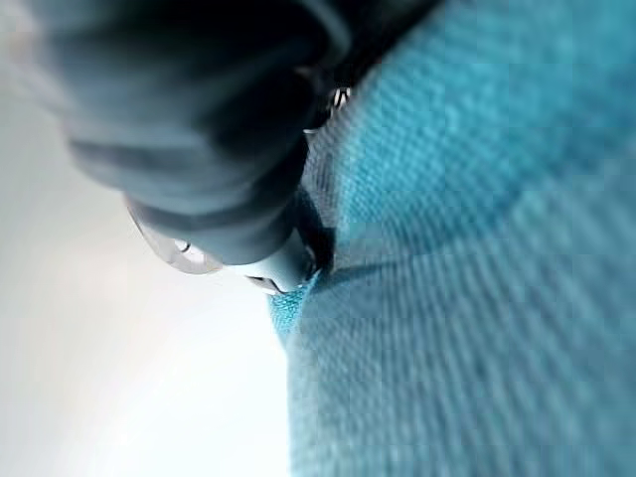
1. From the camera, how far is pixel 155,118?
62 millimetres.
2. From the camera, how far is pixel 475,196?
67 millimetres.
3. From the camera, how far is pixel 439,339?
73 millimetres.
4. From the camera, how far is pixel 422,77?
72 millimetres.
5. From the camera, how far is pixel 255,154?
69 millimetres.
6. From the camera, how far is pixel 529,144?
56 millimetres.
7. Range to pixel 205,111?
61 millimetres.
